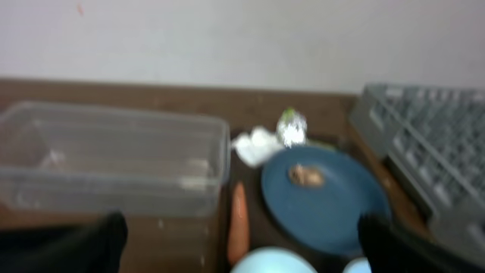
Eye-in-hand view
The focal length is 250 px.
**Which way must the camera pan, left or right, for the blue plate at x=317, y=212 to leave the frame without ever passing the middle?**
left

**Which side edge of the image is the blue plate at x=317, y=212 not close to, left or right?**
left

